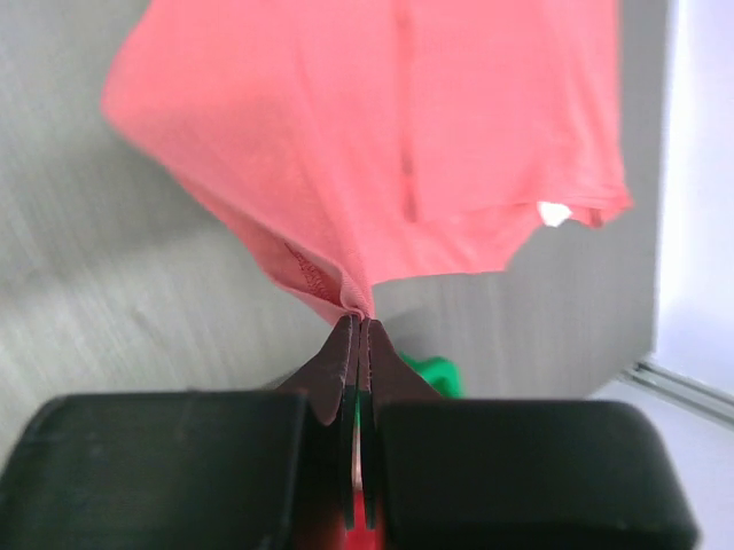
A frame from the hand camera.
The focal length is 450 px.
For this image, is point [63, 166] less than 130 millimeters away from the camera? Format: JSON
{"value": false}

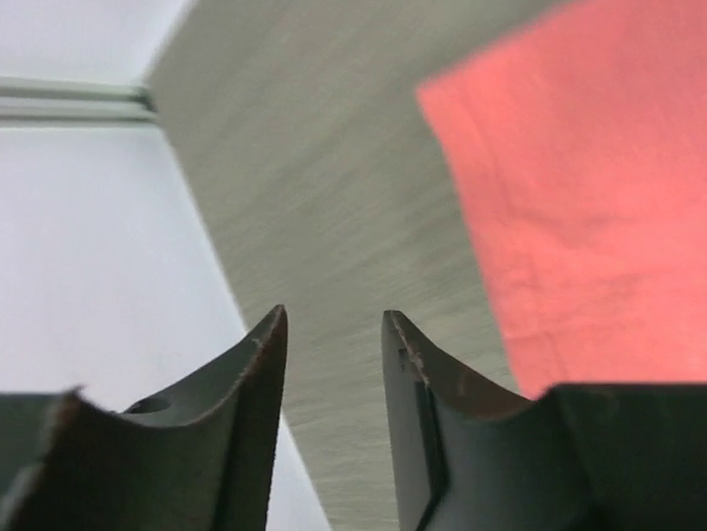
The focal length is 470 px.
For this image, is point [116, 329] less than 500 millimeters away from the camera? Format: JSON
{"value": true}

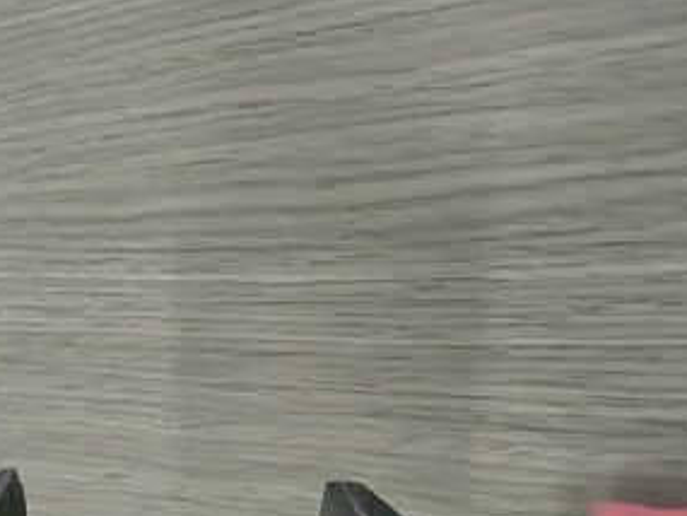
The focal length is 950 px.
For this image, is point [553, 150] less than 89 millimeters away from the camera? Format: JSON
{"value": false}

